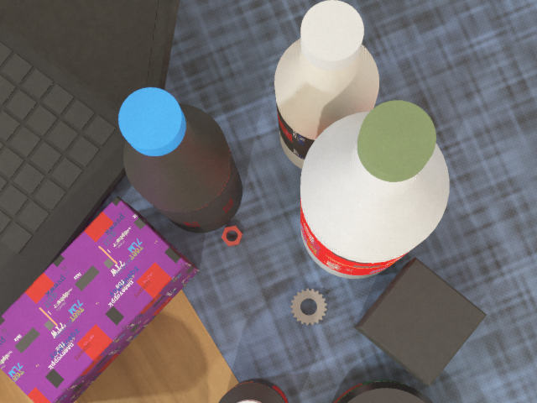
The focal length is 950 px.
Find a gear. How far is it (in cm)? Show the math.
Position in the image: (315, 298)
Endpoints: (290, 306), (324, 306)
Span in pixels = 324 − 290 = 34 px
True span ≈ 2.3 cm
Distance = focal length × true span ÷ span in pixels = 950 × 2.3 ÷ 34 = 64.3 cm
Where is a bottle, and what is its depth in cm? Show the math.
Position in the image: (179, 160)
Endpoints: (144, 197), (213, 120)
Span in pixels = √((213 − 144)² + (197 − 120)²) = 103 px
True span ≈ 5.8 cm
Distance = focal length × true span ÷ span in pixels = 950 × 5.8 ÷ 103 = 53.5 cm
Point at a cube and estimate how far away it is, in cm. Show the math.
Position in the image: (420, 321)
Endpoints: (383, 291), (457, 351)
Span in pixels = √((457 − 383)² + (351 − 291)²) = 95 px
True span ≈ 5.9 cm
Distance = focal length × true span ÷ span in pixels = 950 × 5.9 ÷ 95 = 59.0 cm
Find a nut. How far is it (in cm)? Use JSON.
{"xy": [227, 231], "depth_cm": 66.5}
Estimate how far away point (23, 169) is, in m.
0.669
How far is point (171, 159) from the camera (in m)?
0.478
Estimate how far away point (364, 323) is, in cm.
60.3
